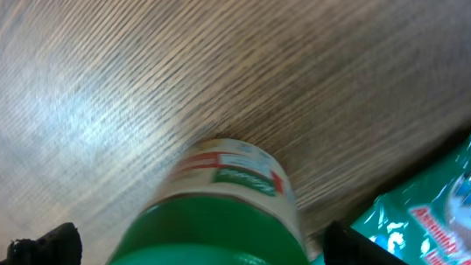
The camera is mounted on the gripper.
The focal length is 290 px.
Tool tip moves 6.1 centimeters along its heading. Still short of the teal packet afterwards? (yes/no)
no
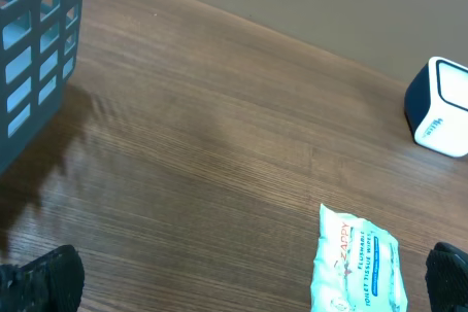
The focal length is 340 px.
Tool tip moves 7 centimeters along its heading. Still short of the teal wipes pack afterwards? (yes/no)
yes
